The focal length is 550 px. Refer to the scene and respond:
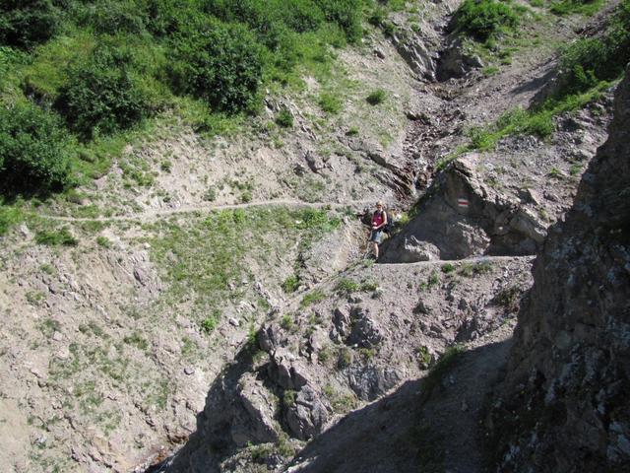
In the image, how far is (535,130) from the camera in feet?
62.7

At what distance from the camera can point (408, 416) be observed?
12.5 metres

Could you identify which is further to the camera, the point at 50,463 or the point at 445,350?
the point at 50,463

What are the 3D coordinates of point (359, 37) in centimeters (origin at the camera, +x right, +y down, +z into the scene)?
(309, -1367, 3800)

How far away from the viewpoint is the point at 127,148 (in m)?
25.7

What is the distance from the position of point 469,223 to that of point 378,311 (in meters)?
4.76

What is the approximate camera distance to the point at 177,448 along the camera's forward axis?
1945 centimetres

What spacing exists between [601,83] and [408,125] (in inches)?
563

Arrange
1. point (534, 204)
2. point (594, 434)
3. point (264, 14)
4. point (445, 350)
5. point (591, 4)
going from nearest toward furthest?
1. point (594, 434)
2. point (445, 350)
3. point (534, 204)
4. point (264, 14)
5. point (591, 4)

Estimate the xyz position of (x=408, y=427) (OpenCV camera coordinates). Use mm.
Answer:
(2046, 4190, 12125)

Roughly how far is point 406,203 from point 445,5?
23549mm

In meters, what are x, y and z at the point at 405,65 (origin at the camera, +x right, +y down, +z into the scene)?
(6.29, -11.92, 38.47)

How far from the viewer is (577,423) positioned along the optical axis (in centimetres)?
819

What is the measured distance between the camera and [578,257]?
937 centimetres

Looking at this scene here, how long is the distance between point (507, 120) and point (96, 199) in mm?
18026

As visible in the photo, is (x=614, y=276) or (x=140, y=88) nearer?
(x=614, y=276)

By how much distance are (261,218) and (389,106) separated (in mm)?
12044

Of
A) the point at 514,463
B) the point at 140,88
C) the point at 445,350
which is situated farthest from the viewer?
the point at 140,88

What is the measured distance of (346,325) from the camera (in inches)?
628

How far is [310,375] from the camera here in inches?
591

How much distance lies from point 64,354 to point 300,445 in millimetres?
10386

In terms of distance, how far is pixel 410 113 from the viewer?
1330 inches

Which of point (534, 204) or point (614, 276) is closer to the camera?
point (614, 276)
